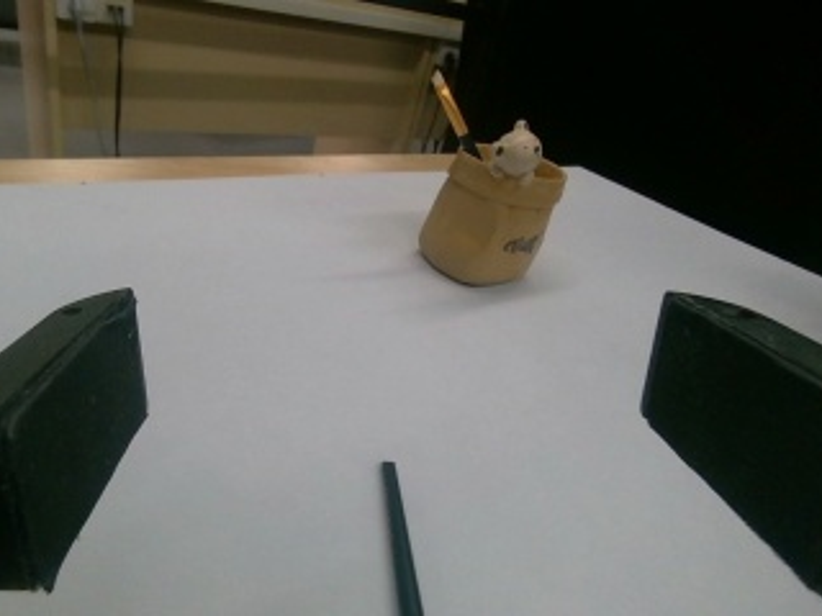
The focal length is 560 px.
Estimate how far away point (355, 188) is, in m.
0.490
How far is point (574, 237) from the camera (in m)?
0.494
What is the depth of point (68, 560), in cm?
16.7
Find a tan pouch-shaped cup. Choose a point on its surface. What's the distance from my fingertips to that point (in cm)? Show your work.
Where the fingertips would meet: at (386, 318), depth ≈ 11.2 cm
Tan pouch-shaped cup: at (486, 224), depth ≈ 35.3 cm
Forward = object depth - fingertip depth = 35.3 - 11.2 = 24.1 cm
Right of the fingertips ≈ 8.5 cm
Down from the fingertips ≈ -5.5 cm
Distance = sqrt(forward^2 + right^2 + down^2) = sqrt(24.1^2 + 8.5^2 + (-5.5)^2) = 26.1 cm
